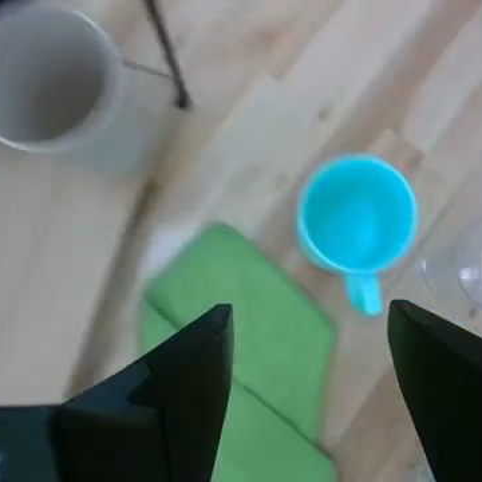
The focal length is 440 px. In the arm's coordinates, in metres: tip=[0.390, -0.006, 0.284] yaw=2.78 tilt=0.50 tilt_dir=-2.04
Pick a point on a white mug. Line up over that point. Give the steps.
White mug: at (46, 99)
Spot straight below the gripper: (264, 312)
Error right in the image: about -0.150 m
Error up in the image: about 0.140 m
Image right, in the arm's axes = (cos(yaw), sin(yaw)) = (cos(2.78), sin(2.78)) = (-0.935, 0.354)
Image up, in the arm's axes = (-sin(yaw), cos(yaw)) = (-0.354, -0.935)
Move = error right * image right + error up * image up = -0.150 * (-0.935, 0.354) + 0.140 * (-0.354, -0.935) = (0.091, -0.184) m
Target = tip + move = (0.390, -0.006) + (0.091, -0.184) = (0.481, -0.190) m
Length of the move = sqrt(0.091^2 + (-0.184)^2) = 0.205 m
Lined up to begin with (within 0.02 m)? 0.205 >= 0.02, so no
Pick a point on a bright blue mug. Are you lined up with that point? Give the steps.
Bright blue mug: at (359, 202)
Spot straight below the gripper: (264, 312)
Error right in the image: about 0.083 m
Error up in the image: about 0.095 m
Image right, in the arm's axes = (cos(yaw), sin(yaw)) = (cos(2.78), sin(2.78)) = (-0.935, 0.354)
Image up, in the arm's axes = (-sin(yaw), cos(yaw)) = (-0.354, -0.935)
Move = error right * image right + error up * image up = 0.083 * (-0.935, 0.354) + 0.095 * (-0.354, -0.935) = (-0.111, -0.059) m
Target = tip + move = (0.390, -0.006) + (-0.111, -0.059) = (0.279, -0.065) m
Length of the move = sqrt((-0.111)^2 + (-0.059)^2) = 0.126 m
Lined up (within 0.02 m)? 0.126 >= 0.02, so no
